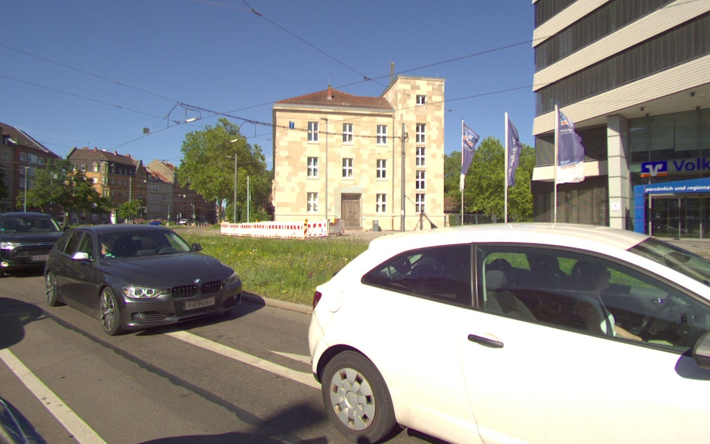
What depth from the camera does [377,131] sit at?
45158 millimetres

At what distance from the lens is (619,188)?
2869 centimetres

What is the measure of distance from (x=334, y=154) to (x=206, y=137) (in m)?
29.8

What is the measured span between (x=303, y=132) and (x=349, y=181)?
669cm

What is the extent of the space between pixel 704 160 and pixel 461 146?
16.2 meters

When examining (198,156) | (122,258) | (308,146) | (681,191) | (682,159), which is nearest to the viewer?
(122,258)

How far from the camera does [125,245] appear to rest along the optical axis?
7.96 meters

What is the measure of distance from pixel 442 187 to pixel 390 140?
23.6 ft

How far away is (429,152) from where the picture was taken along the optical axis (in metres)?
42.9

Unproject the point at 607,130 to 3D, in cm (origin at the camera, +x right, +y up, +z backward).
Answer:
(1724, 610, -2884)

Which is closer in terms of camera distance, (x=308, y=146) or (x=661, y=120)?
(x=661, y=120)

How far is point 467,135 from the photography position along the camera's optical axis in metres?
24.6

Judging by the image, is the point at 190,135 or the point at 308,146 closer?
the point at 308,146

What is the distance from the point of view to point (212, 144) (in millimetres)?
63180

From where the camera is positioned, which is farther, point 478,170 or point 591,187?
point 478,170

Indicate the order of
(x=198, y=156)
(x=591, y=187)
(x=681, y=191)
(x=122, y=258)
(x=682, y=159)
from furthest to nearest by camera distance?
(x=198, y=156) → (x=591, y=187) → (x=682, y=159) → (x=681, y=191) → (x=122, y=258)

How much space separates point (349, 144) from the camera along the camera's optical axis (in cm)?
4292

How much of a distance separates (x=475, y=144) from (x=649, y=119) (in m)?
13.9

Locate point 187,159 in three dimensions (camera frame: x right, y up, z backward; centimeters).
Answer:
(-2577, 923, -6311)

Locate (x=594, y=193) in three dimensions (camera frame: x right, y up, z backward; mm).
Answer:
(18705, 2194, -32970)

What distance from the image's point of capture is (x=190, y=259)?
234 inches

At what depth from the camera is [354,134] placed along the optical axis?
4287 cm

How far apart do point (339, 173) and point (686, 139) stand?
2765cm
